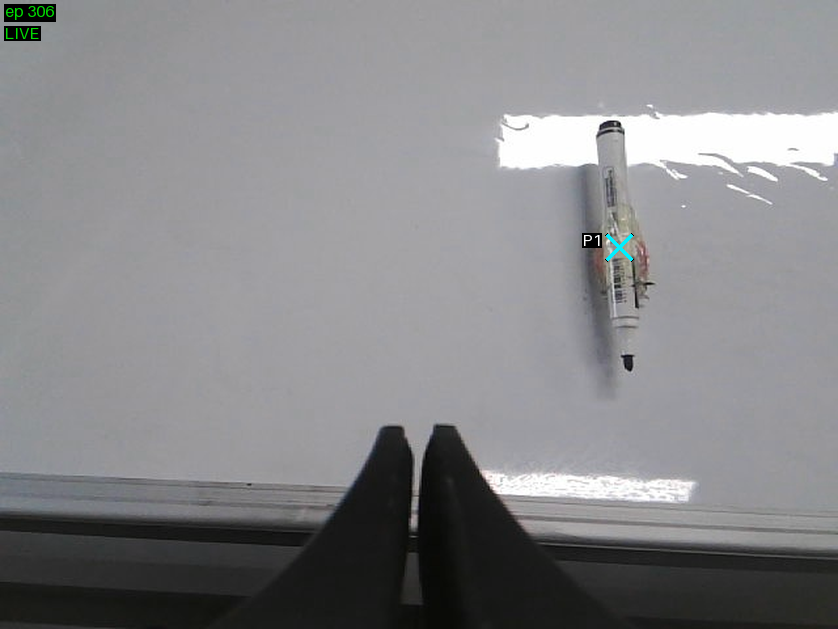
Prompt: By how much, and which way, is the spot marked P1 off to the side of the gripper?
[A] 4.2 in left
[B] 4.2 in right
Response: B

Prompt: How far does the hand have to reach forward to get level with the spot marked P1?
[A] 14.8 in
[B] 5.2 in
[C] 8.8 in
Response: C

